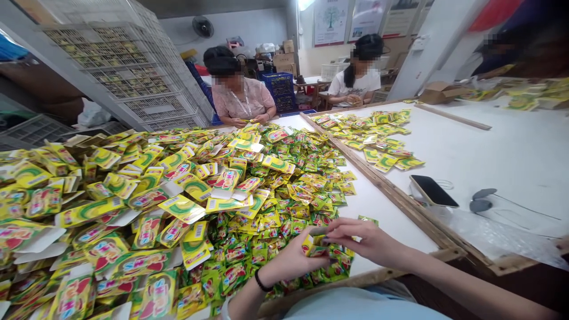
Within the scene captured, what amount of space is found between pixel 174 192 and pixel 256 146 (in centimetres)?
31.7

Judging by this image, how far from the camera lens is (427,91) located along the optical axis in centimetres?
114.0

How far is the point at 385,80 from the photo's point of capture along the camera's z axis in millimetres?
3651

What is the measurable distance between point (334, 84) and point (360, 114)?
445 mm

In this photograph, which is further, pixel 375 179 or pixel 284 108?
pixel 284 108

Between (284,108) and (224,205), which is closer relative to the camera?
(224,205)

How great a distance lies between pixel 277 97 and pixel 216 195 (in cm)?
298.9

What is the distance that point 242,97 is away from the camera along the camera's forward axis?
41.60 inches

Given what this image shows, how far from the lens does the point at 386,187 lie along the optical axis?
0.50 metres

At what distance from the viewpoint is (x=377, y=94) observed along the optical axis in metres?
2.90

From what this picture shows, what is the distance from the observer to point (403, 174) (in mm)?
585

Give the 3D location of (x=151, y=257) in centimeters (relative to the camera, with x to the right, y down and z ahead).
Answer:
(-32.7, 31.6, 33.6)

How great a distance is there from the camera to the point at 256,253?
0.37m

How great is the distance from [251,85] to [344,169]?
3.295 feet

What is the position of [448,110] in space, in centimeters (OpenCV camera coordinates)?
(116.4, -47.0, 100.7)

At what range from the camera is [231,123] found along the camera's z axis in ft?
3.21

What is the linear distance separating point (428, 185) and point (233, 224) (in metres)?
0.65

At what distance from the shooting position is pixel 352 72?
1167mm

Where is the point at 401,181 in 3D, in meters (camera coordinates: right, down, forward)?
(0.450, 0.120, 0.554)

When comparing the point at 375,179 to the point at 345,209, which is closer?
the point at 345,209

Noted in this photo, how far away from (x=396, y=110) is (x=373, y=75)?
43.3cm

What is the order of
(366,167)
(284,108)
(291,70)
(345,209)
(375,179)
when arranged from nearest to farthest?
(345,209), (375,179), (366,167), (284,108), (291,70)

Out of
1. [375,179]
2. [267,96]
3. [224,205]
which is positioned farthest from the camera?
[267,96]
